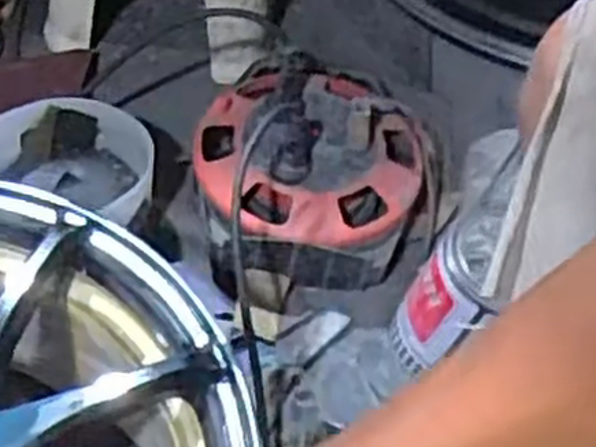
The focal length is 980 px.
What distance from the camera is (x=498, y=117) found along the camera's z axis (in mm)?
1063

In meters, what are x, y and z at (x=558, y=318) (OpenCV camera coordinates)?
(0.093, 0.034, 0.369)

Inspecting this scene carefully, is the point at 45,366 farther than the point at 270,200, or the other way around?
the point at 270,200

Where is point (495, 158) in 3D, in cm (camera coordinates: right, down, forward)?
(17.2, -5.8, 90.0)

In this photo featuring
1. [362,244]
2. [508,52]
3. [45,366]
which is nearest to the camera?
[45,366]

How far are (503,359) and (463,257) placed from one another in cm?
41.2

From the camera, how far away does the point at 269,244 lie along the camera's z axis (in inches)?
33.16

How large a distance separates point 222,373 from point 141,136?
13.23 inches

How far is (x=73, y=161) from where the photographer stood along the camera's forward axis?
0.89 metres

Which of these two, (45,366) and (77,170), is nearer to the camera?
(45,366)

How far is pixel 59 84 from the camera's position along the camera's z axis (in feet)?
3.27

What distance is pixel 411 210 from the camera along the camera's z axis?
0.86 metres

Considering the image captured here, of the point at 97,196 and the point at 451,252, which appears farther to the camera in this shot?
the point at 97,196

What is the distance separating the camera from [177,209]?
2.996 ft

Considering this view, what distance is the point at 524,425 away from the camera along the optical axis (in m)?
0.37

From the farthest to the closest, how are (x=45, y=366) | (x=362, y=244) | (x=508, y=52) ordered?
(x=508, y=52)
(x=362, y=244)
(x=45, y=366)

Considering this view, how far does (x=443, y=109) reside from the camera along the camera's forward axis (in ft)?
3.47

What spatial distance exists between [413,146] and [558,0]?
0.967 feet

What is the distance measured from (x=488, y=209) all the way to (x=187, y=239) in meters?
0.27

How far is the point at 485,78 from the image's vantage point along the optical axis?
1.09 meters

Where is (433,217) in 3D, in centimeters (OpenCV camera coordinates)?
(12.3, -0.6, 93.0)

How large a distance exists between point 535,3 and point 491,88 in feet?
0.33

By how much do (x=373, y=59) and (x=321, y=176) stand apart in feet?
0.90
